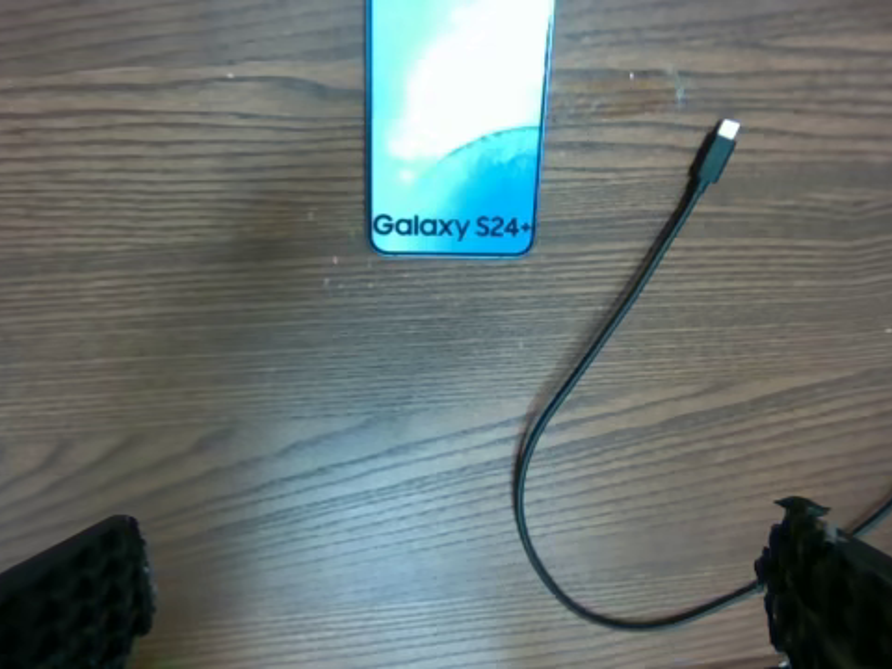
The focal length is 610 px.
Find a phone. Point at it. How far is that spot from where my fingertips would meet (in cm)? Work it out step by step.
Where the fingertips would meet: pixel (432, 549), depth ≈ 9.5 cm
Phone: pixel (459, 52), depth ≈ 24.8 cm
Ahead = object depth - fingertip depth = 24.8 - 9.5 = 15.3 cm
Right of the fingertips ≈ 1.0 cm
Down from the fingertips ≈ -15.0 cm
Total distance = √(ahead² + right² + down²) = √(15.3² + 1.0² + (-15.0)²) = 21.4 cm
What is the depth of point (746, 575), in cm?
36.2
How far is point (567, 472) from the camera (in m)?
0.326
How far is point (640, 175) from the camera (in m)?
0.277
